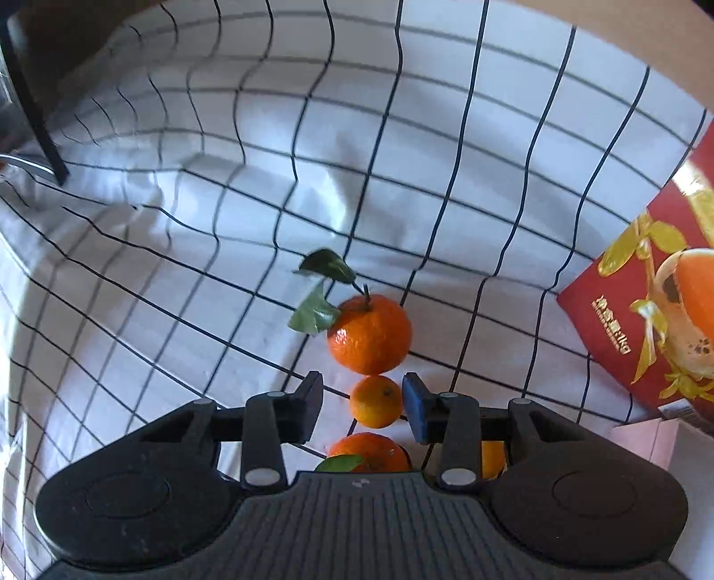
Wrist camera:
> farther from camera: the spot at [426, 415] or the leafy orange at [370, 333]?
The more distant is the leafy orange at [370, 333].
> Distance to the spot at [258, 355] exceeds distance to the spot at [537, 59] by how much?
My estimate is 78 mm.
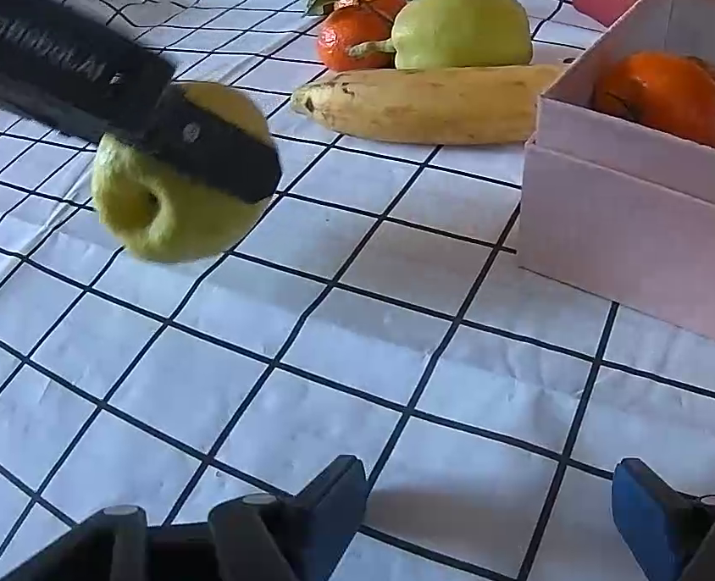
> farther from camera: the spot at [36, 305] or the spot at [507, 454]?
The more distant is the spot at [36, 305].
